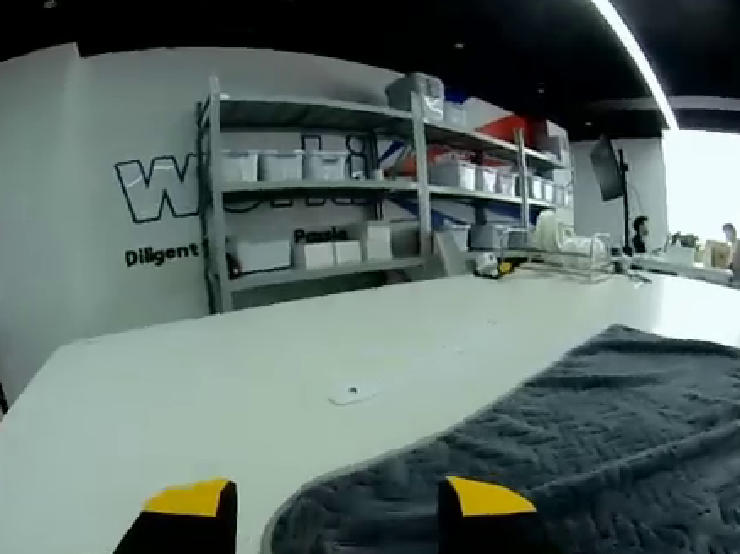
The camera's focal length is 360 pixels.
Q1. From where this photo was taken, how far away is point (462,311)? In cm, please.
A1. 79.0 cm

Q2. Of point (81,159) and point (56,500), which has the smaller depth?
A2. Point (56,500)

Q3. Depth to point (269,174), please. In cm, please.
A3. 218.3 cm

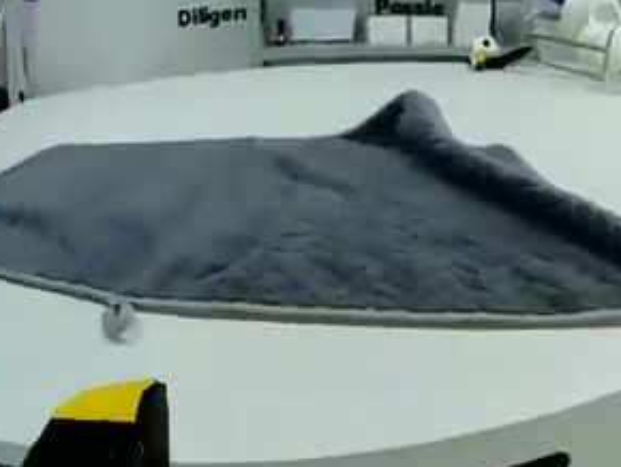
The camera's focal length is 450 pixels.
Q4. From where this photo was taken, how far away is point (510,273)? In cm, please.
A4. 26.7 cm

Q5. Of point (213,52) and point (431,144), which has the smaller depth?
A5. Point (431,144)

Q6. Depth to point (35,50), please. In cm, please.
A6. 245.9 cm

